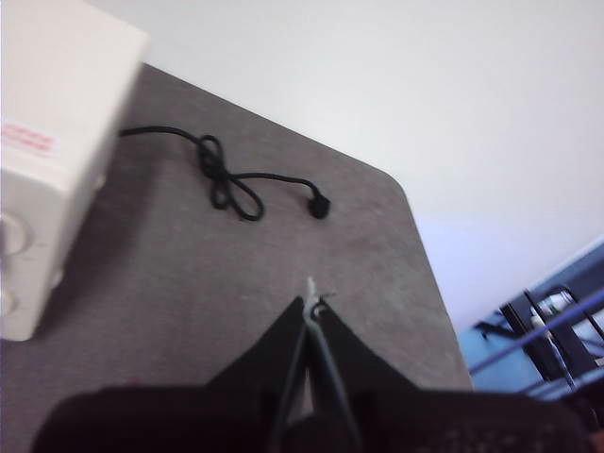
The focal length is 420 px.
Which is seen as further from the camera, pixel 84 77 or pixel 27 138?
pixel 84 77

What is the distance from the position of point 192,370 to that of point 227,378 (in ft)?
1.190

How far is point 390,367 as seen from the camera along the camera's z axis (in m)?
0.088

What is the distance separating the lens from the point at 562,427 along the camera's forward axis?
53mm

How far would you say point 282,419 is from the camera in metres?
0.083

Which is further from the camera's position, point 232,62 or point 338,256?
point 232,62

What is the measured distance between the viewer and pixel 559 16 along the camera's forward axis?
71.2cm

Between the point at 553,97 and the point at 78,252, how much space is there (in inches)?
33.46

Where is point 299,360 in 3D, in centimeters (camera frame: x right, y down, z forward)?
(-0.2, 3.4, 10.6)

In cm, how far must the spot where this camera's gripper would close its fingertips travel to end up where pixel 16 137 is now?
19.5

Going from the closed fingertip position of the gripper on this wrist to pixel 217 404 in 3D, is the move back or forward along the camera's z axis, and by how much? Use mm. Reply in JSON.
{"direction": "back", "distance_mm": 79}

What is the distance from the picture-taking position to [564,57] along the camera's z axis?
0.764 metres

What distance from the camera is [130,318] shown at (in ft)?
1.359

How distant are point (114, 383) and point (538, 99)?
851mm

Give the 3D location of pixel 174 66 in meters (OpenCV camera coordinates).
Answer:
(-0.228, -0.268, 0.721)

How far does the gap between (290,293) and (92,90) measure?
338 millimetres

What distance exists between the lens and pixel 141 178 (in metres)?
0.538

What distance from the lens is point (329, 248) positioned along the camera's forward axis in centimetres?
65.0

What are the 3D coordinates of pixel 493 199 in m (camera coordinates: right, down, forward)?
(0.439, -0.061, 1.021)

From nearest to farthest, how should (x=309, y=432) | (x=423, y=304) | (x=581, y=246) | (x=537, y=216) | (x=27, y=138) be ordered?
(x=309, y=432), (x=27, y=138), (x=423, y=304), (x=537, y=216), (x=581, y=246)

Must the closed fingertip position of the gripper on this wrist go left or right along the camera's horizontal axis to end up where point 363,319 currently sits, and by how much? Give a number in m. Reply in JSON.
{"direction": "right", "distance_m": 0.075}

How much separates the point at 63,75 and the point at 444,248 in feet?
3.336

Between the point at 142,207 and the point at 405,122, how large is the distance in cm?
54.3

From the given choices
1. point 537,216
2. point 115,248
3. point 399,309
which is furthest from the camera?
point 537,216

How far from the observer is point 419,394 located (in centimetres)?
5.8

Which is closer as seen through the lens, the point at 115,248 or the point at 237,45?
the point at 115,248

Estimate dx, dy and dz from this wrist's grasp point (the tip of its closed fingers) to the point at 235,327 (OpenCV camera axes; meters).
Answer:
(-0.082, 0.087, 0.336)
